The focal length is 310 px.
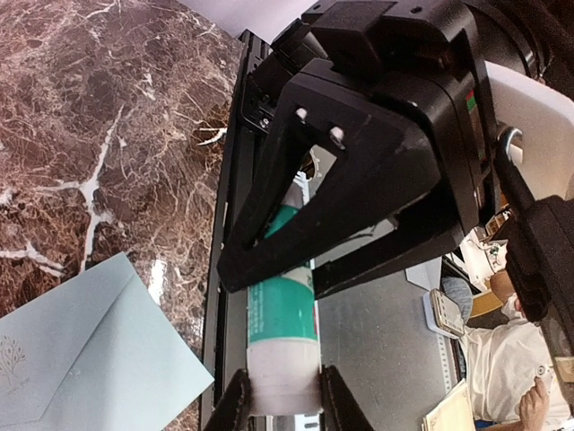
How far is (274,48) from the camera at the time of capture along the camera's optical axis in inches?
14.52

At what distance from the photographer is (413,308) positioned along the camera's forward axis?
1.526ft

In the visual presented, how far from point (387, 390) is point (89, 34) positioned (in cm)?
54.5

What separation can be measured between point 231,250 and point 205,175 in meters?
0.200

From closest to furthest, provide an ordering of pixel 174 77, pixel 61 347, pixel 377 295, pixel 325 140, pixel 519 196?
pixel 519 196 < pixel 325 140 < pixel 61 347 < pixel 174 77 < pixel 377 295

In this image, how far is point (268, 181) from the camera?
0.106 meters

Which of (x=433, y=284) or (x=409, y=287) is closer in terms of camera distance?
(x=409, y=287)

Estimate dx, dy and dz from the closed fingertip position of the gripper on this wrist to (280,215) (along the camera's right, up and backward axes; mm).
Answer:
(-2, 55, -20)

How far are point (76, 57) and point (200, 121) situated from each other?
0.155 metres

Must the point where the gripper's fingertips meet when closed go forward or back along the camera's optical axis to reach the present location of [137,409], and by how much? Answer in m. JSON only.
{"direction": "forward", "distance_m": 0.057}

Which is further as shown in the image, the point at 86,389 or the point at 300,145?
the point at 86,389

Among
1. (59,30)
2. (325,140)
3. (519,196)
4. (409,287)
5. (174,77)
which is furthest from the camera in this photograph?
(409,287)

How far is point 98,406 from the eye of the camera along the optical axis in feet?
0.441

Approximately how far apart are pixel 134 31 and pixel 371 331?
1.583ft

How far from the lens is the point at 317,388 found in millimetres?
81

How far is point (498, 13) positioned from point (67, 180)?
10.47 inches

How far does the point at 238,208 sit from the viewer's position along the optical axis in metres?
0.301

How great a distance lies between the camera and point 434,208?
0.099m

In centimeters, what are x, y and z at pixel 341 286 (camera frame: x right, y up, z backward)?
(2.3, -2.6, -11.1)

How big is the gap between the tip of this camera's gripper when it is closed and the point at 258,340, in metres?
0.019

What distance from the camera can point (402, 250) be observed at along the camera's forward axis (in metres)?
0.100

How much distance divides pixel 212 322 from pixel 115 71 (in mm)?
264

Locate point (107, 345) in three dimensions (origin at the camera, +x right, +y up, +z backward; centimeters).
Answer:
(-10.5, -7.8, -15.7)

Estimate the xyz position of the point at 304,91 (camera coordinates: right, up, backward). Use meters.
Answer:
(0.008, 0.042, -0.098)

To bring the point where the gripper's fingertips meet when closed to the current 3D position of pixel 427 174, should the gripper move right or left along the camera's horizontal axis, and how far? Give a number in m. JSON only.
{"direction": "right", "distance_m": 0.034}

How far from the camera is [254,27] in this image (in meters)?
0.537

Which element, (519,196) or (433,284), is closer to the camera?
(519,196)
